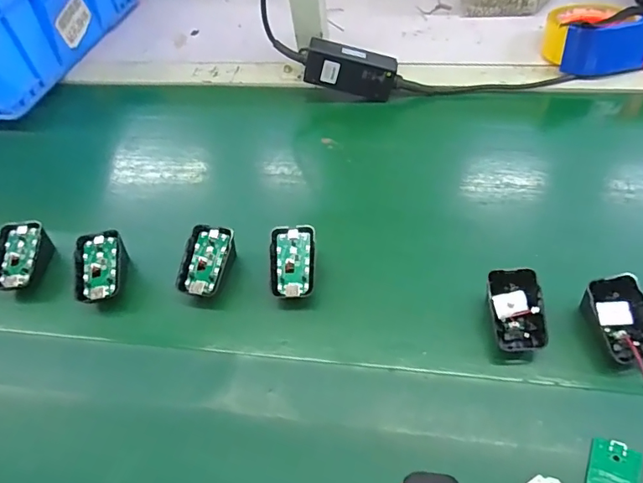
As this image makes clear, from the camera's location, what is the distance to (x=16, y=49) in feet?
2.214

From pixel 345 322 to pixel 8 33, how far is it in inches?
23.64

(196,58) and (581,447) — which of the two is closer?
(581,447)

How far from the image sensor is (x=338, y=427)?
0.379 m

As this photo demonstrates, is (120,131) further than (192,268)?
Yes

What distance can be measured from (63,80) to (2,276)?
378 mm

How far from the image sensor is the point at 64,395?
413 millimetres

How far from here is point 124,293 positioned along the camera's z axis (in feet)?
1.617

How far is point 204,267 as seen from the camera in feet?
1.527

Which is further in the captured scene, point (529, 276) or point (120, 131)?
point (120, 131)

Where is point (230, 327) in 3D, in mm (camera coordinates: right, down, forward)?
(-87, 83, 466)

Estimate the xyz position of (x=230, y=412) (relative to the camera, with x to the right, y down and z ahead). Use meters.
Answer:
(-0.073, 0.138, 0.390)

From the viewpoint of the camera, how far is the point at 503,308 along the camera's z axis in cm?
40.7

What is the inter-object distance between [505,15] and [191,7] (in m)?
0.552

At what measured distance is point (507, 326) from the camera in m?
0.403

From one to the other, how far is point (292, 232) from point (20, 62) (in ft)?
1.688

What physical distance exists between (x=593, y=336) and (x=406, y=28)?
552mm

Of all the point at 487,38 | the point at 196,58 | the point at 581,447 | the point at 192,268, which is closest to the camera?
the point at 581,447

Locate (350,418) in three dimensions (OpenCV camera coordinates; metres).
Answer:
(0.024, 0.141, 0.380)

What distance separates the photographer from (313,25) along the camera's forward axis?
613 millimetres

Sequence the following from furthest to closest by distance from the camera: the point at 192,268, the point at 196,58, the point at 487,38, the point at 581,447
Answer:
the point at 196,58 → the point at 487,38 → the point at 192,268 → the point at 581,447

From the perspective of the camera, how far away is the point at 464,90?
0.622m

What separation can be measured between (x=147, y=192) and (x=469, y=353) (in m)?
0.407
